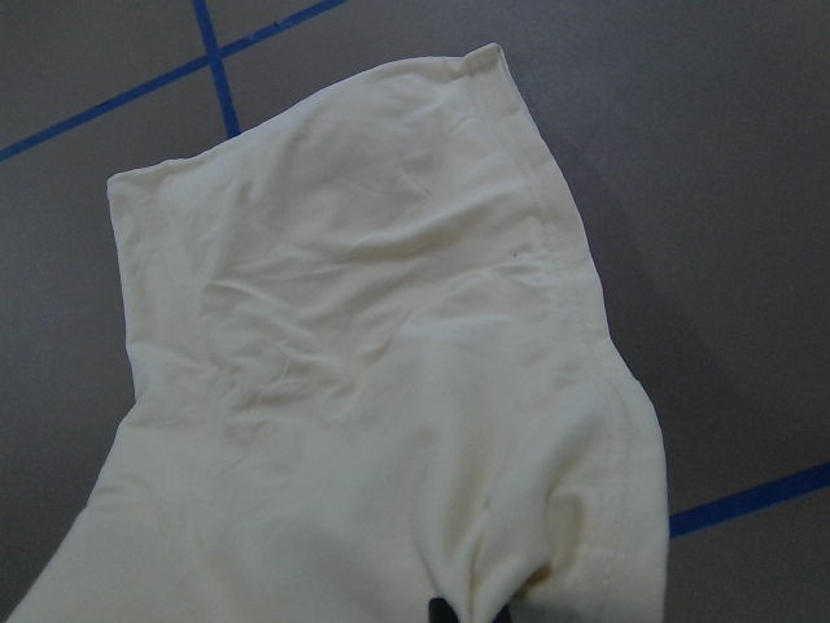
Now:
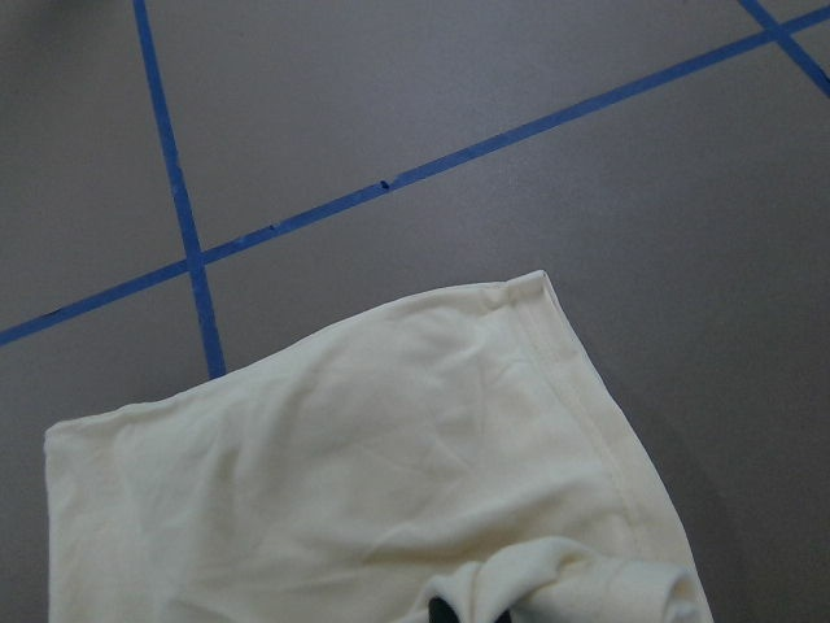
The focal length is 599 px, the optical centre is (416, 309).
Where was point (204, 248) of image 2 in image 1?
[220, 45]
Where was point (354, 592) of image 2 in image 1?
[339, 278]
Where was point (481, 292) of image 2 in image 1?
[443, 62]
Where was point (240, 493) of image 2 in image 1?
[255, 217]
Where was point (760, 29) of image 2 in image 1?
out of view
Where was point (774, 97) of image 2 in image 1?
out of view
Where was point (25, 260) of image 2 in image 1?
[78, 63]
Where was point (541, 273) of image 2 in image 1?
[495, 45]
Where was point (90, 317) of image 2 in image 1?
[134, 103]
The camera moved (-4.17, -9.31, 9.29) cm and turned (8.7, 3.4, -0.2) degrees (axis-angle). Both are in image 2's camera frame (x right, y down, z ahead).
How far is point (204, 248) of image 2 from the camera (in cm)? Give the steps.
Match in image 1: (220, 45)
Lens distortion: small
Without the rotation = (220, 45) rotated by (-8.7, -3.4, 0.2) degrees = (192, 143)
Parallax in y = 143 − 248 = -105 px
Pixels from centre = 143 − 309 = -166 px
Depth = (focal length × move down − pixels from centre × move ahead) ÷ parallax = (599 × (-9.31) − (-166) × 9.29) ÷ (-105) = (-5576.69 − (-1542.14)) ÷ (-105) = -4034.55 ÷ (-105) = 38.4 cm
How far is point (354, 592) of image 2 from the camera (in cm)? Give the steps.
Match in image 1: (339, 278)
Lens distortion: small
Without the rotation = (339, 278) rotated by (-8.7, -3.4, 0.2) degrees = (302, 369)
Parallax in y = 369 − 592 = -223 px
Pixels from centre = 369 − 309 = 60 px
Depth = (focal length × move down − pixels from centre × move ahead) ÷ parallax = (599 × (-9.31) − 60 × 9.29) ÷ (-223) = (-5576.69 − 557.4) ÷ (-223) = -6134.09 ÷ (-223) = 27.5 cm
